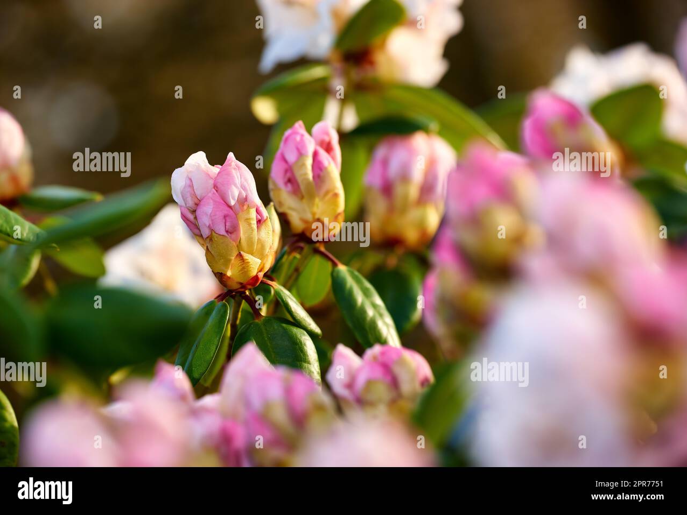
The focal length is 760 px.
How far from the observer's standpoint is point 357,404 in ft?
0.99

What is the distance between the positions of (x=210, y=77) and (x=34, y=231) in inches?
68.9

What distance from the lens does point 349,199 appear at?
623 mm

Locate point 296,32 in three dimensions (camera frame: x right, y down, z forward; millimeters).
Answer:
(-39, -187, 630)

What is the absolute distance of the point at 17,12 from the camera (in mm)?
1970

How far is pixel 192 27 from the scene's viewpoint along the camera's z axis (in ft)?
6.70

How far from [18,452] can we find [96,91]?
1.80 metres

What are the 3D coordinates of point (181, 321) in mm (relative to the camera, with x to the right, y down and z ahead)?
(-54, 21, 252)

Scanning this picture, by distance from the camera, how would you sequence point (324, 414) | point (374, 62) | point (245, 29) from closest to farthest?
point (324, 414), point (374, 62), point (245, 29)

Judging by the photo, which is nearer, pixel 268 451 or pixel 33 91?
pixel 268 451

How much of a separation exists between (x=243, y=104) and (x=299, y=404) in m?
1.88

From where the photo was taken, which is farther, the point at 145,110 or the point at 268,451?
the point at 145,110

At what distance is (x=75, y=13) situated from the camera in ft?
6.53

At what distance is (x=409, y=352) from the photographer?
312 mm

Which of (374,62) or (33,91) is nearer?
(374,62)

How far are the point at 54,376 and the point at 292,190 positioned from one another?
0.49 feet

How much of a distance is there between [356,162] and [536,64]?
1.56m

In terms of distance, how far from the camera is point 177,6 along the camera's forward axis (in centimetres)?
206

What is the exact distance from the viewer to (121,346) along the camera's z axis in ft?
0.82

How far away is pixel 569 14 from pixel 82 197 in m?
1.87

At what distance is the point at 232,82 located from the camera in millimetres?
2020

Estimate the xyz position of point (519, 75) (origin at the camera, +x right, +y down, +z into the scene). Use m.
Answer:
(0.47, -0.49, 2.05)

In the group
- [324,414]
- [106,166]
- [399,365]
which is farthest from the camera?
[106,166]
